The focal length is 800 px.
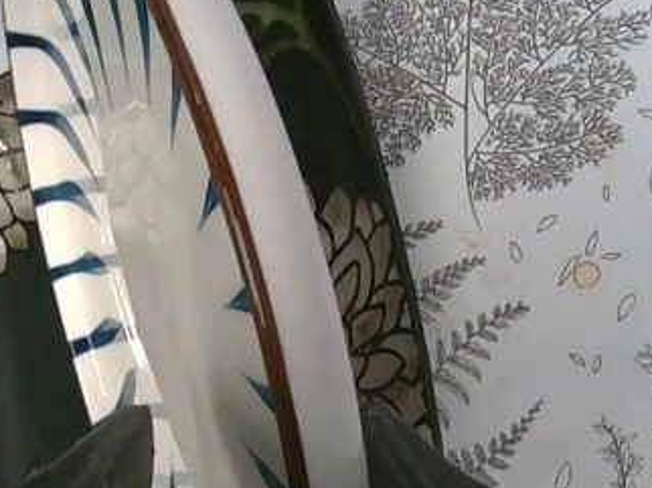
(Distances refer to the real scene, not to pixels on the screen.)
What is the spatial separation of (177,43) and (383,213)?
0.478ft

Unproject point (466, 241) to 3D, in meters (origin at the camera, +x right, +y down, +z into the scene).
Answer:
(0.043, 0.000, 0.252)

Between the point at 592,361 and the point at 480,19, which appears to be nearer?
the point at 592,361

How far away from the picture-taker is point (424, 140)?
263 mm

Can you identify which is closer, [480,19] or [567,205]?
[567,205]

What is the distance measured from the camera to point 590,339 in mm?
233

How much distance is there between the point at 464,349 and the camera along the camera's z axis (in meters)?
0.245

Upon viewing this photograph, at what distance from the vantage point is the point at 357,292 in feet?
0.804

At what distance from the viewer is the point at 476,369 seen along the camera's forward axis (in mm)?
243

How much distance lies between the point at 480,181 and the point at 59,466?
0.179 m

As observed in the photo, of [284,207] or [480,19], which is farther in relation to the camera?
[480,19]

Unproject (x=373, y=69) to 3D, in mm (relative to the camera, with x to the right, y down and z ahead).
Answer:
(15, -58, 275)

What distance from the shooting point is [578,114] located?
0.812ft

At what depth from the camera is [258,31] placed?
269 mm

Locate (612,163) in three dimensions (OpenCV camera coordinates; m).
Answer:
(0.083, -0.023, 0.241)

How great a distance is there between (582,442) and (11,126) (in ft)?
0.766

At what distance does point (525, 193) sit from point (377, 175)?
47 mm

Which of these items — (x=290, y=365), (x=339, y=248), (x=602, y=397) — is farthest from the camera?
(x=339, y=248)

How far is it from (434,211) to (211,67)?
6.75 inches

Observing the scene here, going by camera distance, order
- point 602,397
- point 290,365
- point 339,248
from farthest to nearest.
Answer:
point 339,248 > point 602,397 > point 290,365

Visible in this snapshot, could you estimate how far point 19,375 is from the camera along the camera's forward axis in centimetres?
29.0

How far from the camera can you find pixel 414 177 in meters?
0.262

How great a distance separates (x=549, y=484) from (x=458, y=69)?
0.431 feet
